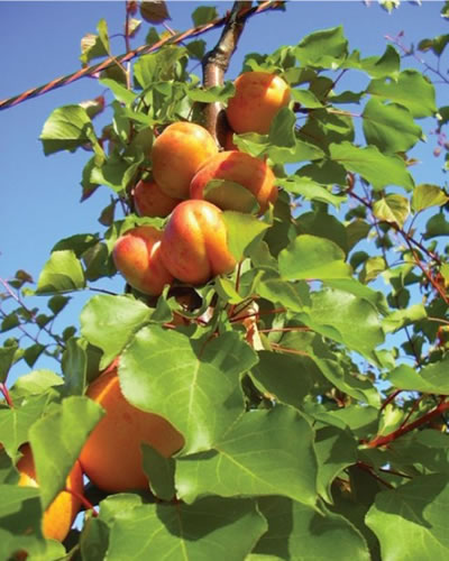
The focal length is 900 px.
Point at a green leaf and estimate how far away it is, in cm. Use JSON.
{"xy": [255, 460], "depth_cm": 35.5}
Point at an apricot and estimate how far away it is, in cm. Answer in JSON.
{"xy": [122, 438], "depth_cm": 39.0}
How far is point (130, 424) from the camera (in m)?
0.391
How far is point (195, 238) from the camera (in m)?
0.424
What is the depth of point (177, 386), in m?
0.362
